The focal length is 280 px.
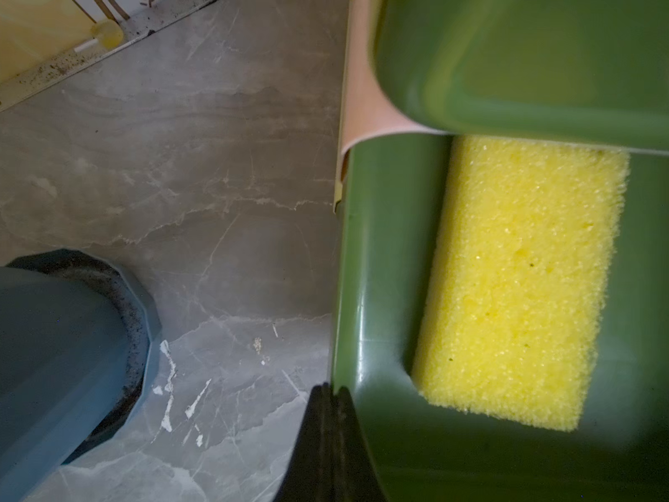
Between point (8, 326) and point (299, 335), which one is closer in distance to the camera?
point (8, 326)

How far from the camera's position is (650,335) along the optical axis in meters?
0.144

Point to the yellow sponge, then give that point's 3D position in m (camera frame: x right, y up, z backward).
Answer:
(520,282), at (0.081, -0.013, -0.125)

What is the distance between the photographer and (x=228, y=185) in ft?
0.720

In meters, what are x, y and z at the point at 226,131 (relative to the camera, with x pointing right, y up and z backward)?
(-0.088, 0.091, -0.222)

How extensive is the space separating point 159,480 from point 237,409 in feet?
0.235

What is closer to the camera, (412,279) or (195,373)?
(412,279)

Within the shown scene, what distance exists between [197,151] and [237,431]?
0.204m

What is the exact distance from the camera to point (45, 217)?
211 millimetres

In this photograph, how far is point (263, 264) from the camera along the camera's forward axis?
21.7 centimetres

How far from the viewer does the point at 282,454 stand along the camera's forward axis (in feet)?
0.684

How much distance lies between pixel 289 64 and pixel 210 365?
23.4cm

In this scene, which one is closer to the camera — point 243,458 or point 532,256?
point 532,256

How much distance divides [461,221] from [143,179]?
231mm

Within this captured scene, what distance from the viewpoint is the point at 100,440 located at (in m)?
0.186

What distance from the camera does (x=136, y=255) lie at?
212mm

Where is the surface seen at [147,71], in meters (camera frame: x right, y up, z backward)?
(-0.155, 0.139, -0.223)

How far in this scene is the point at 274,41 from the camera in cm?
23.0
